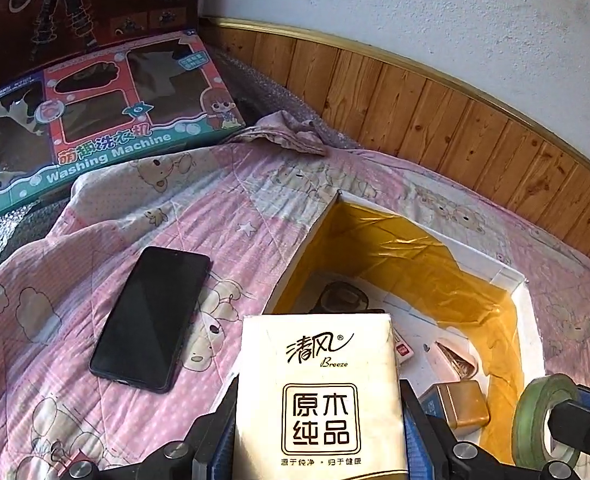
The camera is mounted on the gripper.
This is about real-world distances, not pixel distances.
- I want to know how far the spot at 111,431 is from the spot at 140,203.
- about 31.7 centimetres
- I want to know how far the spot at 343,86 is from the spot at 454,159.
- about 27.9 centimetres
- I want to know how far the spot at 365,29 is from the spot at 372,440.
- about 69.5 centimetres
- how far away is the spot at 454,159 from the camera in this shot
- about 64.8 centimetres
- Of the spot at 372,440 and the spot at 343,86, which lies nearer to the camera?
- the spot at 372,440
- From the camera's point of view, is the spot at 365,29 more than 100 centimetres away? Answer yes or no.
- no
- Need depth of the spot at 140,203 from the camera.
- about 44.8 centimetres
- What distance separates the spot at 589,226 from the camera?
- about 57.0 centimetres
